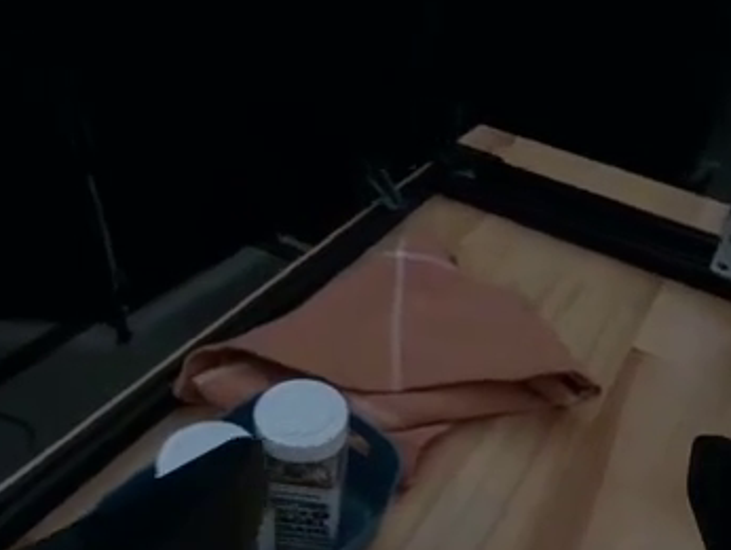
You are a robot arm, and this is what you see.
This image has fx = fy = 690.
The lid at (301, 413) closer than 47cm to the fingertips?
yes
How far must the jaws travel forward to reach the level of the blue tray at (366, 481) (centimetres)?
25.9cm
Need the left-right offset of the blue tray at (366, 481) wrt the fingertips. [centimetres]
left by 4.3cm
How far above or below the gripper's pointing line is the blue tray at (366, 481) in the wrist camera image (centimetres)?
down by 15.4cm
